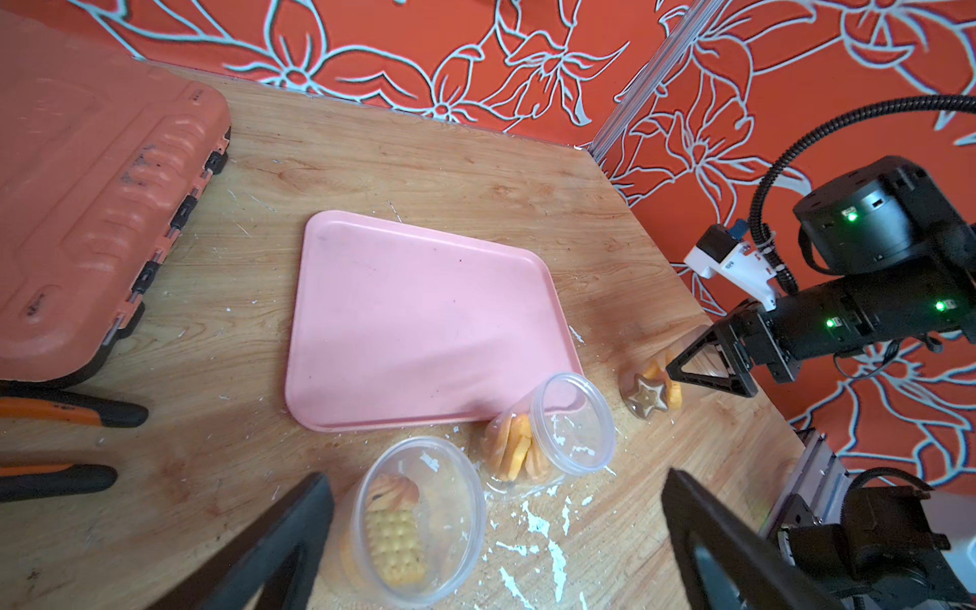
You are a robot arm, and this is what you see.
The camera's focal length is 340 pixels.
what length is the tray at <432, 331>
0.314 metres

What's the z-distance of the tray at <432, 331> from the camera?
0.358 metres

Camera-to-case at <117, 134> range?
0.253 metres

The case at <117, 134> and the tray at <432, 331>: distance?
0.282 metres

